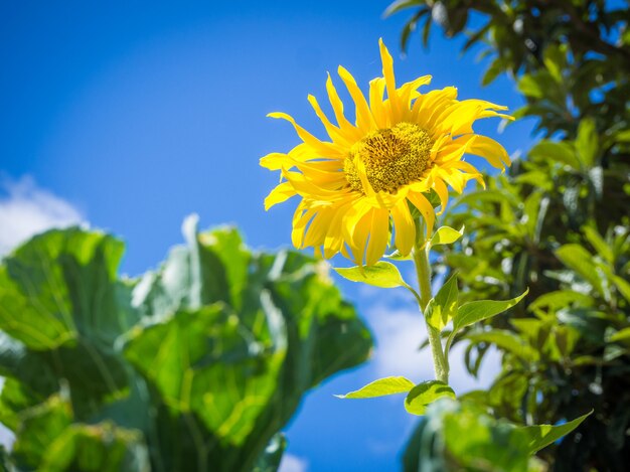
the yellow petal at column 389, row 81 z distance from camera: 73.0 centimeters
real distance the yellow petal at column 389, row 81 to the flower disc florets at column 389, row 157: 6.2 centimeters
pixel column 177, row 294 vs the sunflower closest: pixel column 177, row 294
